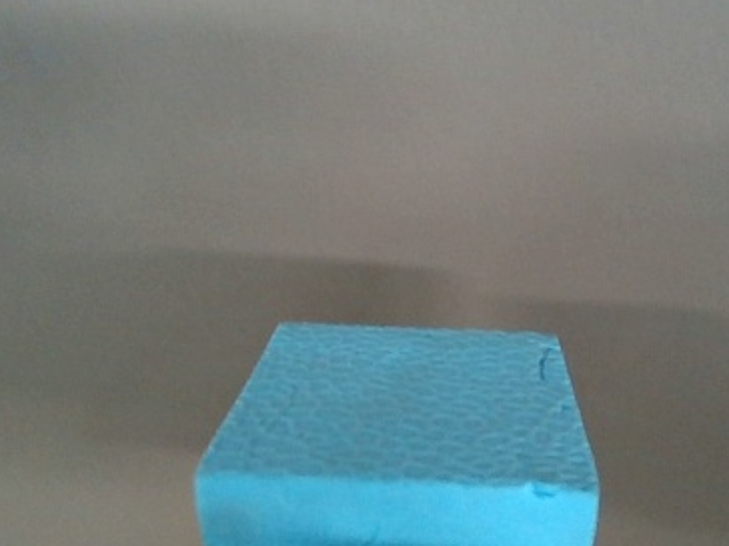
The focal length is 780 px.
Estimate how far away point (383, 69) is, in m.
0.21
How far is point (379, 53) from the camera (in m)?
0.21
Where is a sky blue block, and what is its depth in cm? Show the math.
Pixel: (397, 485)
Edge pixels: (203, 535), (593, 535)
Size in pixels = 593 − 203 = 390 px
Physical size ≈ 5.7 cm
Depth = focal length × physical size / size in pixels = 780 × 5.7 / 390 = 11.4 cm
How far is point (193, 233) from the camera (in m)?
0.23
